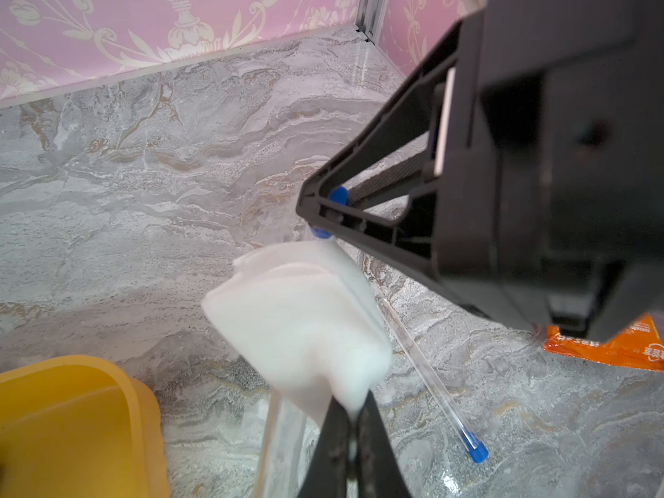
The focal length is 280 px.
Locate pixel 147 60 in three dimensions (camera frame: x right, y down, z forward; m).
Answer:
(-0.260, -0.250, 0.412)

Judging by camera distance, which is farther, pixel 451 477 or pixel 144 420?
pixel 451 477

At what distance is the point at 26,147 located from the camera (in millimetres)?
330

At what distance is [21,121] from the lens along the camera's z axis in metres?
0.342

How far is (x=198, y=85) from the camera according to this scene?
15.63 inches

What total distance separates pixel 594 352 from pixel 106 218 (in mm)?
523

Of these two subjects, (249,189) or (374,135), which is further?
(249,189)

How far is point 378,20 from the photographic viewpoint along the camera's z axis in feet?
1.729

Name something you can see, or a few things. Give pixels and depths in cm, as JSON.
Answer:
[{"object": "loose tube", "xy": [432, 381], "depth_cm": 27.2}]

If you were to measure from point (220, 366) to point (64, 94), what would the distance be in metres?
0.372

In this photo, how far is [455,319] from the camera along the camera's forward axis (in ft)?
0.995

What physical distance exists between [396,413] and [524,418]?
0.441 ft

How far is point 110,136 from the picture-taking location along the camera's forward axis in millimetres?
348

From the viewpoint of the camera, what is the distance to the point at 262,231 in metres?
0.320

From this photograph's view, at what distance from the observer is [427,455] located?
0.820 feet

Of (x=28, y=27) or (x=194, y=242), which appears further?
(x=28, y=27)

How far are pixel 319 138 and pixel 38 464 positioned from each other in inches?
15.19

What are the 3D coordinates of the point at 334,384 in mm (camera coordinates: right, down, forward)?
(1, 38, 84)
